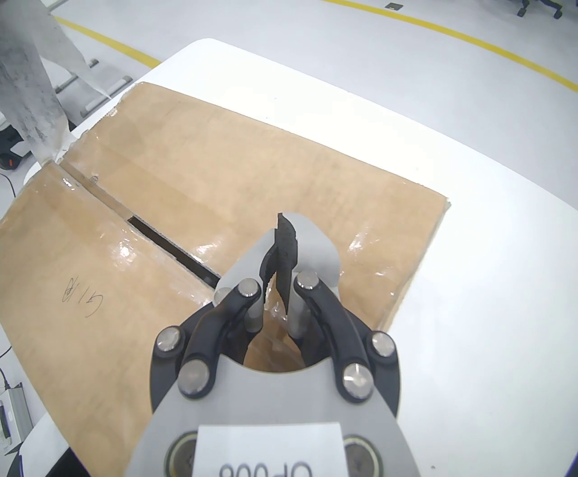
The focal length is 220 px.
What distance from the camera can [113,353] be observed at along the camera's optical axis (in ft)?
0.403

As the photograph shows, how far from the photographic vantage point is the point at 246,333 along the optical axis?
0.272 feet

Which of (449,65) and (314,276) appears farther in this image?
(449,65)

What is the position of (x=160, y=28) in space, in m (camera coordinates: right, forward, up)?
(-1.127, 1.900, 1.909)

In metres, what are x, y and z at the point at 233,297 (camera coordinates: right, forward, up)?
(-0.017, 0.078, -0.024)

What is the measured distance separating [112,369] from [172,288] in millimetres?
57

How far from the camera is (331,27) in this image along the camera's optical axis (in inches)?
59.77

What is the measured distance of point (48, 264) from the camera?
0.149m

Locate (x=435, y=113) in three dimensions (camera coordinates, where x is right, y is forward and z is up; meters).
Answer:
(0.831, 1.099, 0.630)

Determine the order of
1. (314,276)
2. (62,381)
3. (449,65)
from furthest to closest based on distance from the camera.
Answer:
(449,65) > (62,381) > (314,276)

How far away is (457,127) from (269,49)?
1.355 m

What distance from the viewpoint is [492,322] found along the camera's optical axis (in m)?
0.227

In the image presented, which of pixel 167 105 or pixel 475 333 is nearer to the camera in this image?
pixel 167 105

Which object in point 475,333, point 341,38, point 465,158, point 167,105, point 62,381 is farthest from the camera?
point 341,38

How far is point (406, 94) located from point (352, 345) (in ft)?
5.060

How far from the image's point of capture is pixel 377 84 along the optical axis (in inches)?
48.50

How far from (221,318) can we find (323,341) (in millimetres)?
35

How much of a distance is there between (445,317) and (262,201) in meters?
0.255

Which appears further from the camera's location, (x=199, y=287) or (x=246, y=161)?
(x=246, y=161)

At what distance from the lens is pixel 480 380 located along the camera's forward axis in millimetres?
209

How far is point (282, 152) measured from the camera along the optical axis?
0.500ft

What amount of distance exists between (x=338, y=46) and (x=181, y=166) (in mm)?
1817

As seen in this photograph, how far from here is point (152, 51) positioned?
1.739m
